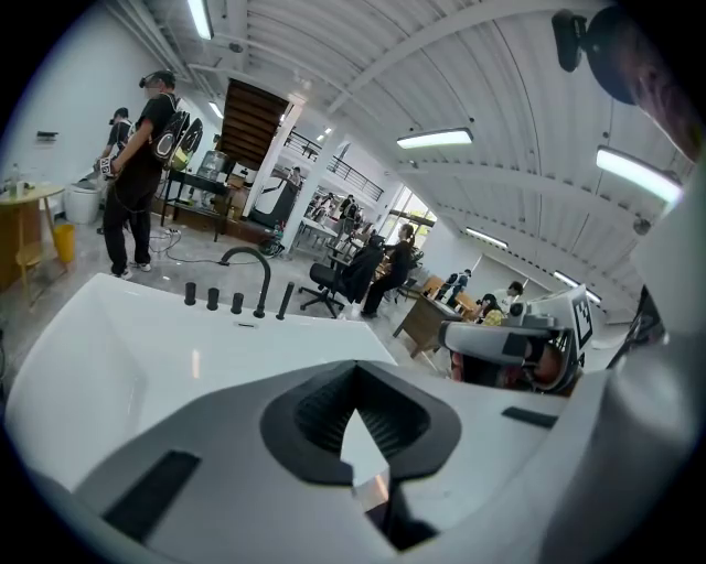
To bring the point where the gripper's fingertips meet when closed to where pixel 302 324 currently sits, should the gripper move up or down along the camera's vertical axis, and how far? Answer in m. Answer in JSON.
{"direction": "down", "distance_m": 0.140}

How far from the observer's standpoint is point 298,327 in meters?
0.702

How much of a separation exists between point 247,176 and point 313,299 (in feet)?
8.705

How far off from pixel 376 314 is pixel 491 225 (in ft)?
10.278

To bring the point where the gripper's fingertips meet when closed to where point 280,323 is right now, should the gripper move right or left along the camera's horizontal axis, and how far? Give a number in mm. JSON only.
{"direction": "left", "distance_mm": 320}

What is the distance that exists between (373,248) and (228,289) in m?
1.472

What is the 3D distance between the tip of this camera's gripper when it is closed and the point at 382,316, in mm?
2456

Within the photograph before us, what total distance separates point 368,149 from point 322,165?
34.31 inches

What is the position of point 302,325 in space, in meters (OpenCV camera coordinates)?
(-0.231, 0.198, 0.708)

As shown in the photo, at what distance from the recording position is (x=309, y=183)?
246.1cm

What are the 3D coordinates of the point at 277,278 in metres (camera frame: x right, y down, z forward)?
(-0.957, -0.037, 1.950)

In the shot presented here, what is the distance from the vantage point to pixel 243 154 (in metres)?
2.670

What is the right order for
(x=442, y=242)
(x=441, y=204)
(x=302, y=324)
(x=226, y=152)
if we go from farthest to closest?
(x=442, y=242)
(x=441, y=204)
(x=226, y=152)
(x=302, y=324)

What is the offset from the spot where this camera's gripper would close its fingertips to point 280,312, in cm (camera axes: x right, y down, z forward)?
(-32.0, 7.9, 55.2)

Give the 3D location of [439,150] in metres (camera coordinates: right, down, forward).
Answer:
(1.191, -1.846, 1.836)

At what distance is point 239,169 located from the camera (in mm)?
2304

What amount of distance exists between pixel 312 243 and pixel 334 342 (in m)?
2.605

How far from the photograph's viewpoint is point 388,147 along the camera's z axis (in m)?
2.428

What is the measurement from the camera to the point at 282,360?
639 mm

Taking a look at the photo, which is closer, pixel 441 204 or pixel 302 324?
pixel 302 324

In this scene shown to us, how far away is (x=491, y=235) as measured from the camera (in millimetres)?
3139

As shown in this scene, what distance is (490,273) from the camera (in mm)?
3907

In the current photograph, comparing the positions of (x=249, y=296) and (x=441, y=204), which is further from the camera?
(x=441, y=204)

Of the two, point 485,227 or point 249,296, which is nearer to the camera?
point 249,296

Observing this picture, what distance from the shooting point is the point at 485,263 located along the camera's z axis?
13.121ft

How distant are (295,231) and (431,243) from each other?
415.2 centimetres

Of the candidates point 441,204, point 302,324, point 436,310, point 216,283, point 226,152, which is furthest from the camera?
point 441,204
